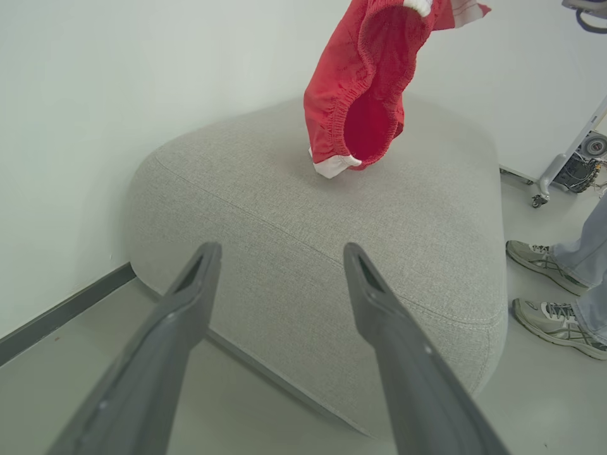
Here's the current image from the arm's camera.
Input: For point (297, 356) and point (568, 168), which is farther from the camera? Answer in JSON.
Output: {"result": "point (568, 168)"}
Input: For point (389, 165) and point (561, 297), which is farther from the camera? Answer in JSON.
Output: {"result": "point (561, 297)"}
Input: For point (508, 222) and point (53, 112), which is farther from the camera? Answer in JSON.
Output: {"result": "point (508, 222)"}
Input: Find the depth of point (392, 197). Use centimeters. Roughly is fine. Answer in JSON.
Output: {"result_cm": 44}
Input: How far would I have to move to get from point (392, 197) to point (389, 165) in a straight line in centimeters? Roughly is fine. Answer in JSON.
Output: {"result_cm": 10}
